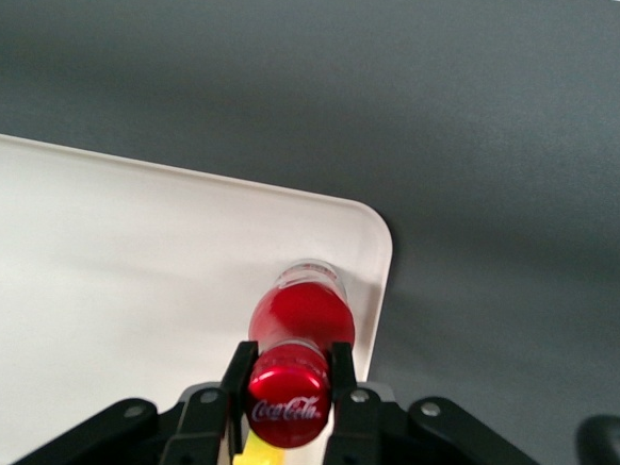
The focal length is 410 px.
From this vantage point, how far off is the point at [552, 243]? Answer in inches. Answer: 11.5 in
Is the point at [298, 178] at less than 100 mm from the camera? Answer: No
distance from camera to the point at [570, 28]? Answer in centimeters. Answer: 28.5 cm
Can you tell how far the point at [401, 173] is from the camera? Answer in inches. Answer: 11.8 in
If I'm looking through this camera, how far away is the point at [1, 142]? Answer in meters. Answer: 0.318 m
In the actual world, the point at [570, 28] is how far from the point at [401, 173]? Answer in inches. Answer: 6.3 in
